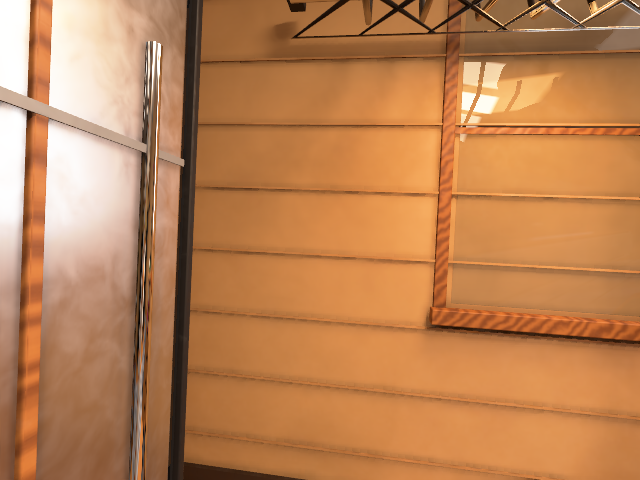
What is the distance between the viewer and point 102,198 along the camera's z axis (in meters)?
0.590

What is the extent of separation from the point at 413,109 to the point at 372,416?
125.9 cm

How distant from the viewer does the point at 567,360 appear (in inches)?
56.23

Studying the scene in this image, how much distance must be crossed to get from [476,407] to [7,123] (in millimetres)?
1638

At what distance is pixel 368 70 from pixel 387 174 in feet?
1.419

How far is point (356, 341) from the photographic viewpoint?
154.6cm

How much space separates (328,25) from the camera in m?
1.552

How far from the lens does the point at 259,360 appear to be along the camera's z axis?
160.8 centimetres

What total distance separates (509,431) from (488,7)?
147.9cm

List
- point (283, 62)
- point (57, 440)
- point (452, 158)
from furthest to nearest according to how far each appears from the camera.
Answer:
point (283, 62) → point (452, 158) → point (57, 440)

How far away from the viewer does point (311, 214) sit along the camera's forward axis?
5.149 ft

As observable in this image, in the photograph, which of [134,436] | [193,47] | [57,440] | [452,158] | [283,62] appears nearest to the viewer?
[57,440]

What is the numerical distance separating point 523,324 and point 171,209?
1281 mm

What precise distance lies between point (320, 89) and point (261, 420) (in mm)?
1425

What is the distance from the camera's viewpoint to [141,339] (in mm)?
682

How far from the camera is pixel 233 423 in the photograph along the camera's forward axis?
1.628 meters

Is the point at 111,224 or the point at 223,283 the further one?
the point at 223,283

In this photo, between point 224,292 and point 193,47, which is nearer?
point 193,47

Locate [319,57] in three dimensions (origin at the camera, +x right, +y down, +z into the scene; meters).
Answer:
(-0.002, -0.753, 1.546)

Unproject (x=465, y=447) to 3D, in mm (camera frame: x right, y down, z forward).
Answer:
(577, 823, 1486)

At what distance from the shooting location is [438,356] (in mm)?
1498

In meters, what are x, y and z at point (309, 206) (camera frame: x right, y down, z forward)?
(-0.044, -0.140, 1.570)
